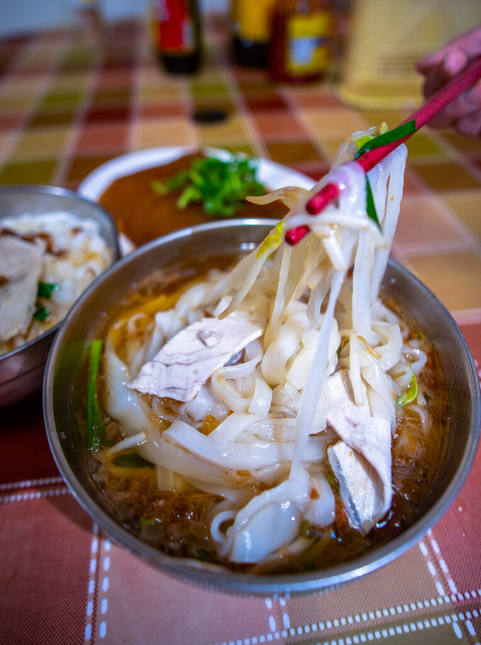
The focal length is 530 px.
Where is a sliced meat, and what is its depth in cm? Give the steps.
Position in the image: (359, 455)
Endpoints: (343, 370), (373, 525)
Span in the image = sqrt((373 - 343)^2 + (525 - 370)^2) = 158 px
Actual span ≈ 5.7 cm
Distance = focal length * actual span / span in the image = 530 * 5.7 / 158 = 19.1 cm
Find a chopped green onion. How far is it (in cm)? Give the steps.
Position in the image: (92, 398)
Endpoints: (94, 451), (95, 340)
Span in the image = sqrt((95 - 94)^2 + (451 - 340)^2) = 111 px
Actual span ≈ 4.5 cm
Distance = focal length * actual span / span in the image = 530 * 4.5 / 111 = 21.5 cm
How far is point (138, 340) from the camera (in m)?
0.244
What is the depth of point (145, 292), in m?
0.261
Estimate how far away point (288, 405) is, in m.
0.207
